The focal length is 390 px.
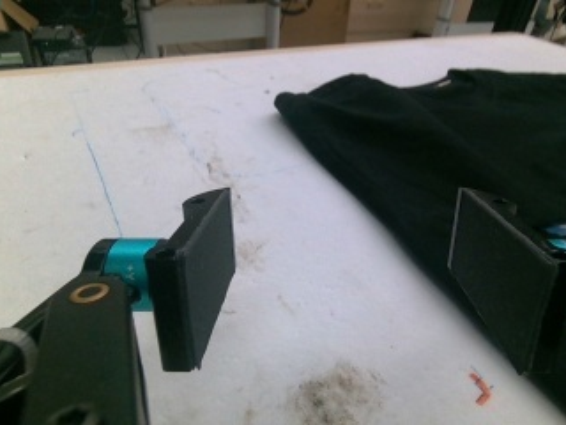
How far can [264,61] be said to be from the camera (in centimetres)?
39.3

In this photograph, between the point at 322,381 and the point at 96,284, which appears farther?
the point at 322,381

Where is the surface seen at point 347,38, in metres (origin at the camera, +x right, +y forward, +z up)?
(0.446, 2.600, 1.194)

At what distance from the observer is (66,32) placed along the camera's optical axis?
1479mm

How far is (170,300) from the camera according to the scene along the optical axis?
0.248 feet

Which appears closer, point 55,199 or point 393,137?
point 55,199

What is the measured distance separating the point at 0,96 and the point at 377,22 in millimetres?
2870

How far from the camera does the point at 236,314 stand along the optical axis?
0.152 m

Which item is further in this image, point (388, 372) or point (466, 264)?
point (388, 372)

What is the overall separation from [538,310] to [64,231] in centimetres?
18.9

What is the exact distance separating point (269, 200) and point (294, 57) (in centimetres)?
25.7

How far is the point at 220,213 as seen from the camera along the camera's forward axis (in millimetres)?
99

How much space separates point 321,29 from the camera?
7.766 feet

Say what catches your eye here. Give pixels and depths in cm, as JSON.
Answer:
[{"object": "shirt", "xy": [510, 133], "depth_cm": 27.3}]

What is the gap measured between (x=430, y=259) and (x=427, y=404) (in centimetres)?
6.7

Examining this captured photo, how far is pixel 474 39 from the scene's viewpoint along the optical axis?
21.48 inches

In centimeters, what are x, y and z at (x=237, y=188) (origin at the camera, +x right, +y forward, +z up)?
(-2.5, 21.7, 1.3)

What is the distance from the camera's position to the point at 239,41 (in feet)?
6.631
